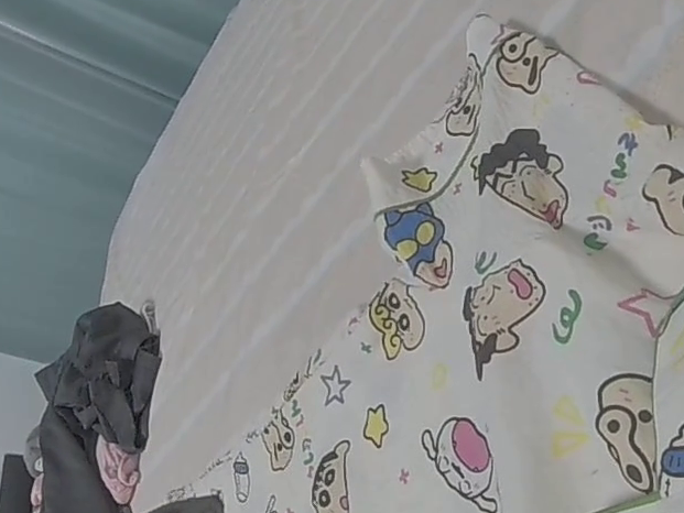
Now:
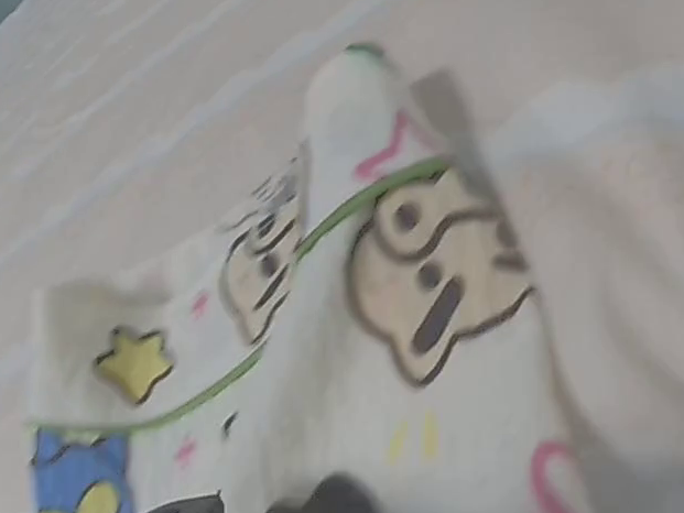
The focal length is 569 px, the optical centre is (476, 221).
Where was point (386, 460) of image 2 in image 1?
[532, 118]
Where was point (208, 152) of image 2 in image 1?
[412, 107]
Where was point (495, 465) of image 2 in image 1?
[563, 94]
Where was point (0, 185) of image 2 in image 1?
[239, 230]
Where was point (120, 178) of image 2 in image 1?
[357, 151]
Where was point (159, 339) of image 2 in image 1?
[427, 162]
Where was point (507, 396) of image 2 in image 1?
[561, 78]
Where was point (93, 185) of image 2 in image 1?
[337, 167]
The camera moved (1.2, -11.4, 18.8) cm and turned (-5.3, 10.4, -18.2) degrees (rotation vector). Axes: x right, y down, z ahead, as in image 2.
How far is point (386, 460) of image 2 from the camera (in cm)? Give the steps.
In image 1: (532, 118)
Lens distortion: too large to triangulate
Depth ~ 9.0 cm
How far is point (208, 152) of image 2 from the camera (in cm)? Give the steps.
In image 1: (412, 107)
Lens distortion: too large to triangulate
Depth ~ 18.7 cm
